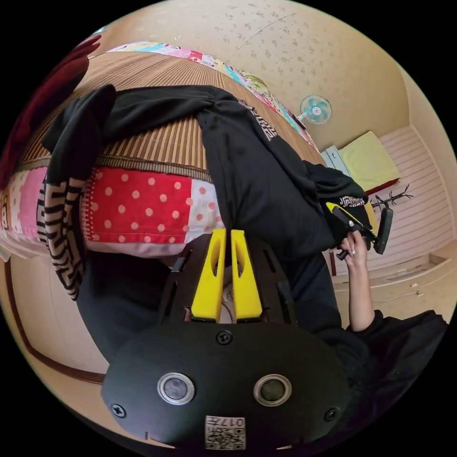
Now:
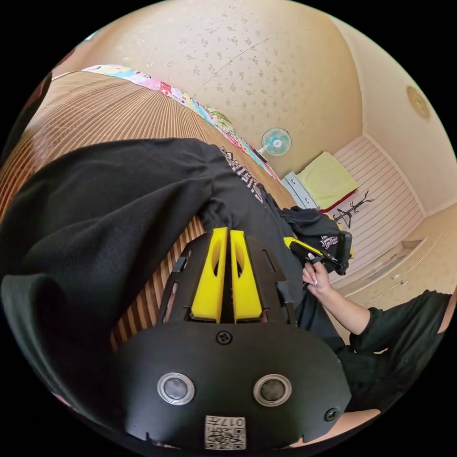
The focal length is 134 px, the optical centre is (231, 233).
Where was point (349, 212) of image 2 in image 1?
[387, 202]
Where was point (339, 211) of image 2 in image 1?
[377, 198]
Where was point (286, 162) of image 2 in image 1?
[328, 134]
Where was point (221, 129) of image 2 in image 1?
[254, 90]
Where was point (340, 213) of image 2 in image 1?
[377, 200]
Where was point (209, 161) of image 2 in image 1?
[218, 99]
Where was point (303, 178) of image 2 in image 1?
[345, 155]
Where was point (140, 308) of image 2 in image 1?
[127, 146]
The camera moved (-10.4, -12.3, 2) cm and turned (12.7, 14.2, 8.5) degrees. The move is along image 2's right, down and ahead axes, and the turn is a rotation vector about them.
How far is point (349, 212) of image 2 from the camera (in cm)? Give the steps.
In image 1: (387, 202)
Lens distortion: too large to triangulate
Depth ≈ 209.3 cm
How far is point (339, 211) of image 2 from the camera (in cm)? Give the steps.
In image 1: (377, 198)
Lens distortion: too large to triangulate
Depth ≈ 223.6 cm
